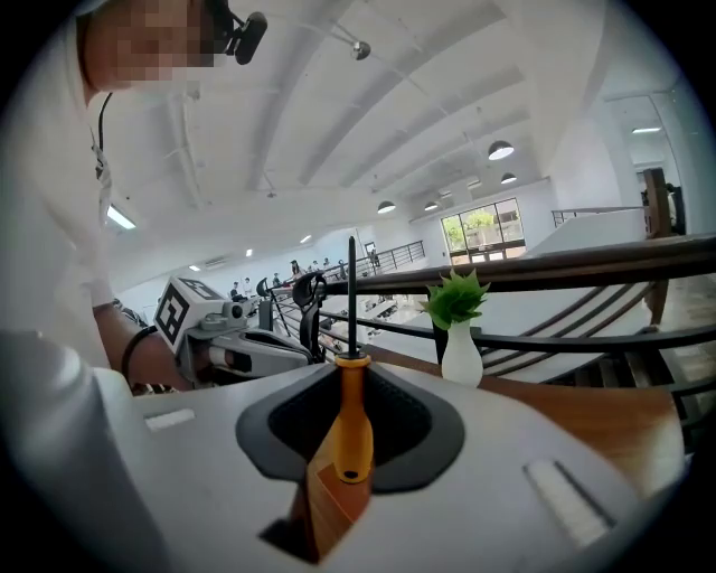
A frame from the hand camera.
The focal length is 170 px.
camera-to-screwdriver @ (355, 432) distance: 0.1 metres
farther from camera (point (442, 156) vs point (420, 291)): point (442, 156)
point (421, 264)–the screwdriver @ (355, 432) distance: 7.0 metres
